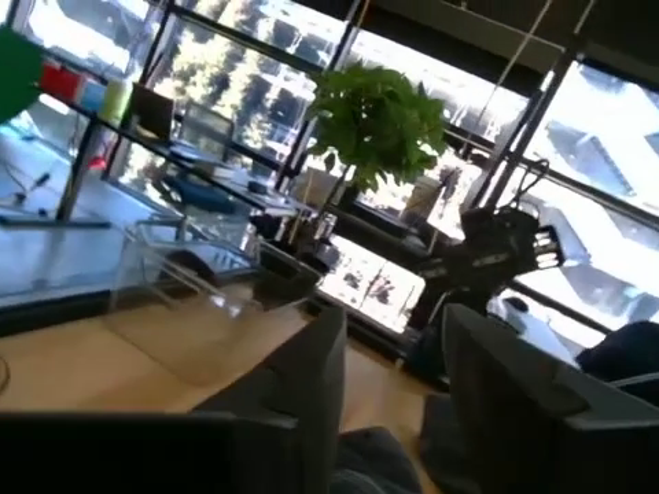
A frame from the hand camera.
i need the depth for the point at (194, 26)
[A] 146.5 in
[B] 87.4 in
A
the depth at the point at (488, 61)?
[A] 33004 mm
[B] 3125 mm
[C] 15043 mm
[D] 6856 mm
B
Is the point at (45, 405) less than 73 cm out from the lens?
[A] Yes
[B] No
A
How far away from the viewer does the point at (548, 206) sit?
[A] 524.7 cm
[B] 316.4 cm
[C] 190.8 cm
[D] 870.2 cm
B
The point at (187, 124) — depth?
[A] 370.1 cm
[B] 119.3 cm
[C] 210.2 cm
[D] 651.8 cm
A
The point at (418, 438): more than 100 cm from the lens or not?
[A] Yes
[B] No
B
